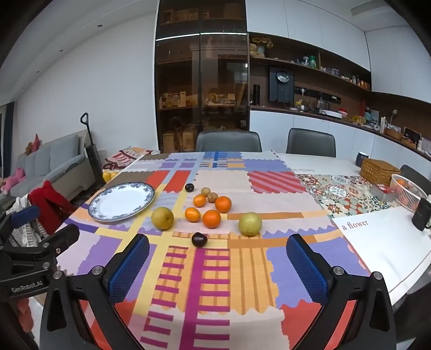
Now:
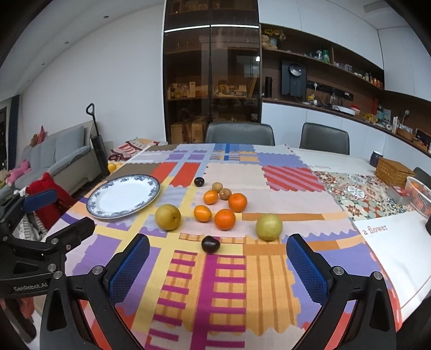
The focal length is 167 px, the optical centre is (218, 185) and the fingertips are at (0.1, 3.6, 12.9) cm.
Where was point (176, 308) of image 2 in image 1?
[171, 293]
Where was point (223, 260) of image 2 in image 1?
[210, 252]
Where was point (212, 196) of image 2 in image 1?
[200, 199]
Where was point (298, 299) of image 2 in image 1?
[276, 285]
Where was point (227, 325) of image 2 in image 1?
[214, 306]
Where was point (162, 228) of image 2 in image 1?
[157, 228]
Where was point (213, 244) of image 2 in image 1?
[201, 239]
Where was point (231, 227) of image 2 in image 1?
[217, 225]
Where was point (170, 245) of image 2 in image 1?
[165, 242]
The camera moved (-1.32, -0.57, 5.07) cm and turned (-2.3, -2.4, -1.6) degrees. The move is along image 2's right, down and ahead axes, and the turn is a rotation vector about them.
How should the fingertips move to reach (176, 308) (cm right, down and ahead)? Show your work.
Match in image 1: (171, 293)
Lens distortion: too large to triangulate
Depth ≈ 17.0 cm
Right of the camera ≈ -5.4 cm
Down from the camera ≈ 16.2 cm
Offset = (right, down, depth) - fingertips = (-5.4, 16.2, 17.0) - (0.1, 3.6, 12.9) = (-5.5, 12.6, 4.1) cm
If I closed now, would that point be between the fingertips? no
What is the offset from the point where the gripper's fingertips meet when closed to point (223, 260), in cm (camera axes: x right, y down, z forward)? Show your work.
Match in image 1: (210, 252)
Lens distortion: small
Corrected for the turn = (210, 252) rotated by (2.3, 2.4, 1.6) degrees = (215, 244)
Disparity in y = 244 - 260 = -16 px
Pixels from centre = 244 - 185 = 59 px
Depth = (focal length · move down - pixels from centre · move ahead) / disparity = (167 · (-0.57) - 59 · 5.07) / (-16) = (-95.19 - 299.13) / (-16) = -394.32 / (-16) = 24.6 cm
Right of the camera ≈ 0.8 cm
Down from the camera ≈ 11.9 cm
Offset = (right, down, depth) - fingertips = (0.8, 11.9, 24.6) - (0.1, 3.6, 12.9) = (0.7, 8.3, 11.7) cm
If I closed now, would that point be between the fingertips? no
